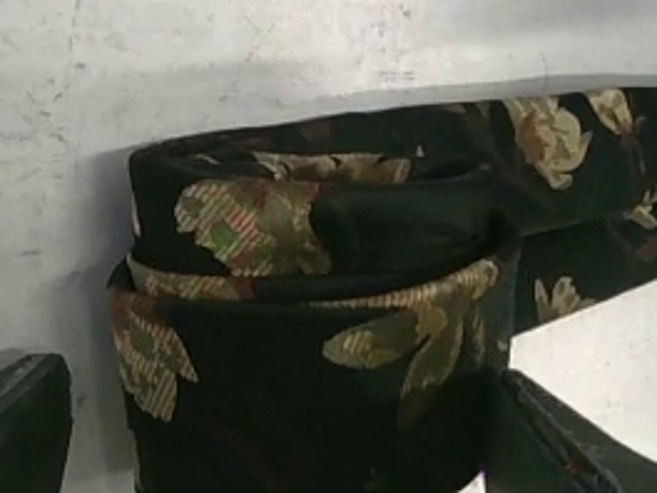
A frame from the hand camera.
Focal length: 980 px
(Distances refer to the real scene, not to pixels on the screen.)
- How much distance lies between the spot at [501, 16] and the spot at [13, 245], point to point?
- 132 mm
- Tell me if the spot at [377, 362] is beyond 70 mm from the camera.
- yes
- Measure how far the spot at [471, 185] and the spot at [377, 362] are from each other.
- 32 mm
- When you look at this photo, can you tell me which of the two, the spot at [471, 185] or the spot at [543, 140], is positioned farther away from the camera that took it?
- the spot at [543, 140]
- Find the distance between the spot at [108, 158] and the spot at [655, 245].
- 182 mm
